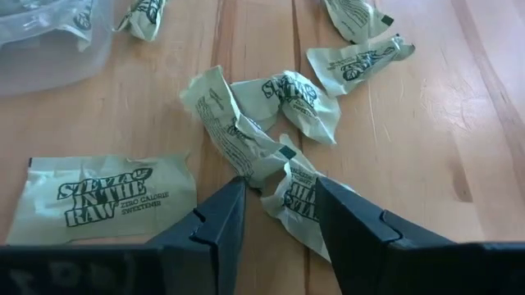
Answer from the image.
### Is the pixel column number of the flat printed packet near (x=111, y=197) lower than that of the image's centre column?
yes

### Consider two statements: the crumpled packet near (x=299, y=192) is to the right of the flat printed packet near (x=111, y=197), and the crumpled packet near (x=299, y=192) is to the left of the flat printed packet near (x=111, y=197). Which statement fails, the second claim or the first claim?
the second claim

